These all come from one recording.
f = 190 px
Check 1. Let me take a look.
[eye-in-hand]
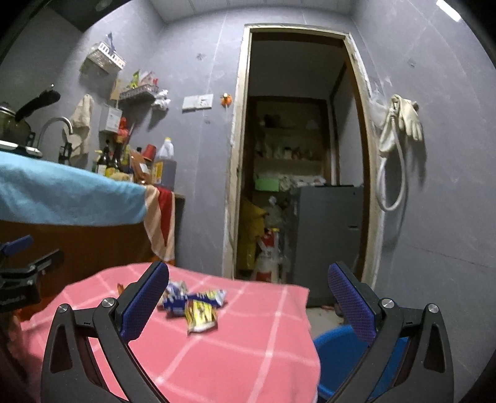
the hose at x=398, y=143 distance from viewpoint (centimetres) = 60.1
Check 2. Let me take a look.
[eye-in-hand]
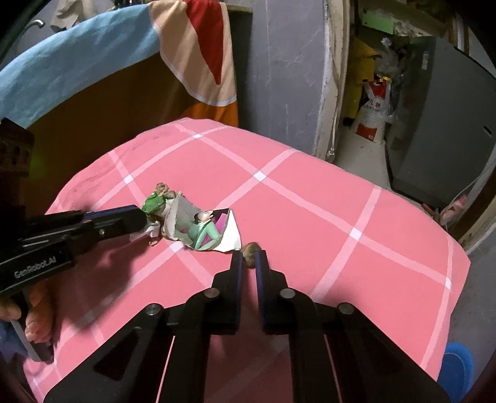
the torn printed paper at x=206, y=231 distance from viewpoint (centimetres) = 14.4
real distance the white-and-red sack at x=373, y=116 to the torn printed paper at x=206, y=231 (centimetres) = 140.8
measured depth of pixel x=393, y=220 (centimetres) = 13.9
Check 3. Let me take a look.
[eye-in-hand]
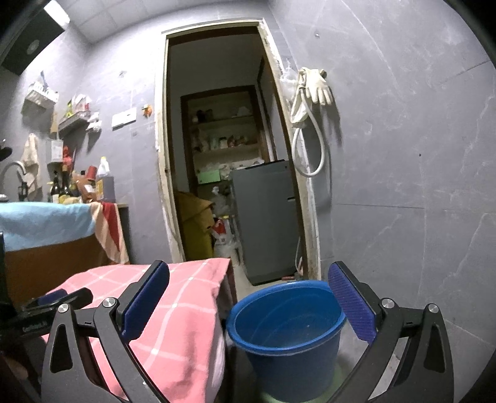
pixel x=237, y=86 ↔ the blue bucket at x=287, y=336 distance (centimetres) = 254.8
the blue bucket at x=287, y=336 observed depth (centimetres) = 47.0
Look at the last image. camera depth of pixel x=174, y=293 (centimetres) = 32.4
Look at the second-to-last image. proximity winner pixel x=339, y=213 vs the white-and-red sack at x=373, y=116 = pixel x=339, y=213
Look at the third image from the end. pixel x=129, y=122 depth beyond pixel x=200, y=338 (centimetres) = 72.8
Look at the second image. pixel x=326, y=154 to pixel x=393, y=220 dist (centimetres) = 47.1
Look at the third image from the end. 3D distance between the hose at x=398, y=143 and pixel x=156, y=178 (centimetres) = 106.6
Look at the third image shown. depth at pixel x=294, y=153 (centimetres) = 80.8
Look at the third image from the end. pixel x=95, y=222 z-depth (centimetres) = 35.0
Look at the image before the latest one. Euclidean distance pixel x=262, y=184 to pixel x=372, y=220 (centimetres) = 10.9
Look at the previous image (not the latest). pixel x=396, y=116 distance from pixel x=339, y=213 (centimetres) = 126.0
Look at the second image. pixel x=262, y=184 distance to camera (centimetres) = 18.0
